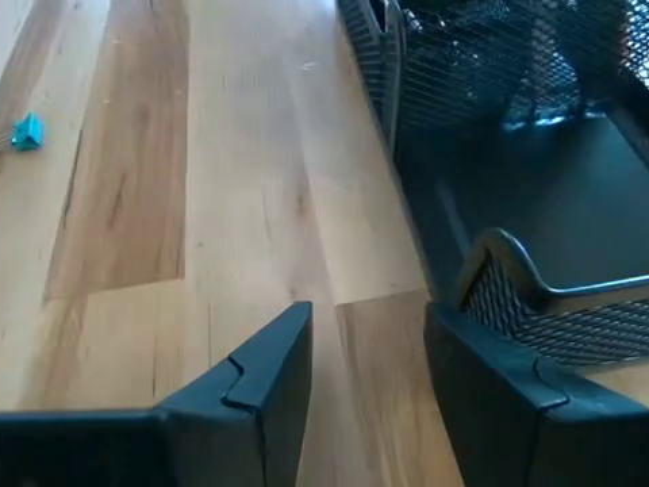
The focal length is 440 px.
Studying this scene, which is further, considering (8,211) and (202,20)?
(202,20)

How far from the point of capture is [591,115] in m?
0.166

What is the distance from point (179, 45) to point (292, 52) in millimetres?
56

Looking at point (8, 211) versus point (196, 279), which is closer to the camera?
point (196, 279)

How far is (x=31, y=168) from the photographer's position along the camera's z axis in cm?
16.7

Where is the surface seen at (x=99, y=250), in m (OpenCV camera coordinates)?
(-0.073, 0.002, 0.143)

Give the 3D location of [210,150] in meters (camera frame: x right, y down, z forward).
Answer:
(-0.043, -0.035, 0.168)

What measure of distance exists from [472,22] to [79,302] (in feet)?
0.485

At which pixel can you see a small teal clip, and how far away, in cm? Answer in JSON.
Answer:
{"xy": [22, 131], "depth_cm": 17.4}

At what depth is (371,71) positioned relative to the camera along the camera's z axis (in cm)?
17.5

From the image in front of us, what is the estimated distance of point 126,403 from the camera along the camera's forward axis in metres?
0.114

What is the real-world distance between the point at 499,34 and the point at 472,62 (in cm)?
1.1

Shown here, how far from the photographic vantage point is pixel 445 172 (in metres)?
0.154

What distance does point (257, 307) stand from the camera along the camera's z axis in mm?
128

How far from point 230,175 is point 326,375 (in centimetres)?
8.2

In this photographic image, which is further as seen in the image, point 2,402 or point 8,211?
point 8,211

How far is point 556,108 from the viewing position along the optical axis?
0.541 ft

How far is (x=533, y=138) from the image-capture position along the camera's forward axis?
162mm
